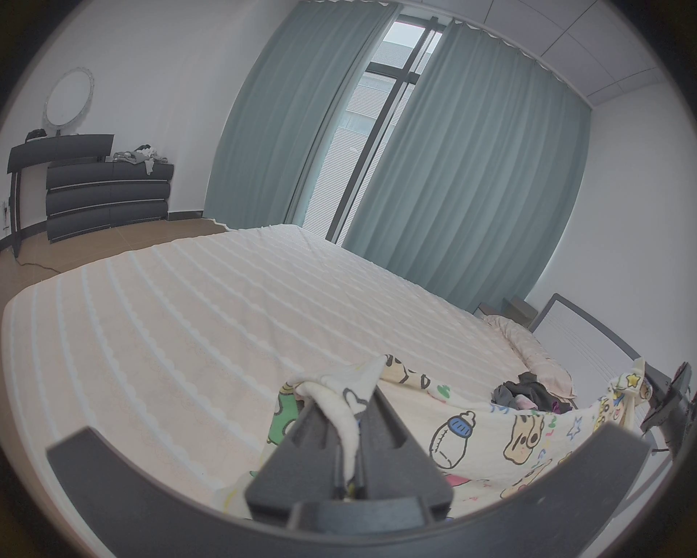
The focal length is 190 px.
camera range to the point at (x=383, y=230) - 141.5 centimetres
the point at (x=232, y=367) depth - 26.8 centimetres
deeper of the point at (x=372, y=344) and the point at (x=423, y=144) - the point at (x=423, y=144)
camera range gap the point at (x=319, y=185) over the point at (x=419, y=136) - 36.0 centimetres
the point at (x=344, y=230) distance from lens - 156.6 centimetres
